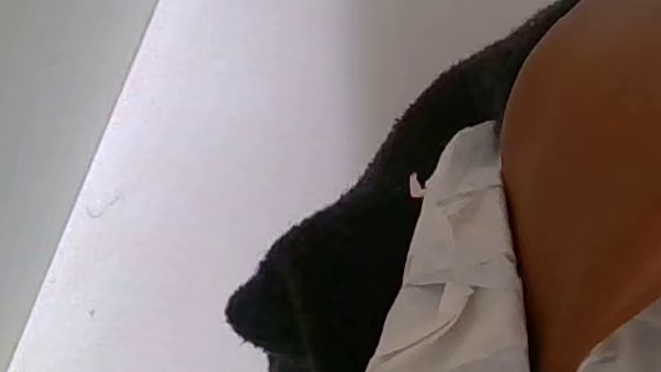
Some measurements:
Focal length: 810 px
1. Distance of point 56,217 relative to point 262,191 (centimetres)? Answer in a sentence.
Measured in 3D, the distance from point 262,191 to point 56,217 is 8 centimetres.
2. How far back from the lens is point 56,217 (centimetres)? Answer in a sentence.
Along the camera's viewing axis, point 56,217 is 30 centimetres out.
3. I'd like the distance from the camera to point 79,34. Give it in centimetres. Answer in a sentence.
Along the camera's viewing axis, point 79,34 is 27 centimetres out.
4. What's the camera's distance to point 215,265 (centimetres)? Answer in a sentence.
Point 215,265 sits 33 centimetres from the camera.
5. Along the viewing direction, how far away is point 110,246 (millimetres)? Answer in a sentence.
The z-distance from the camera to point 110,246 is 331 millimetres.
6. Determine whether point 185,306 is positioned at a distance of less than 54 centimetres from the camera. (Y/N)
Y
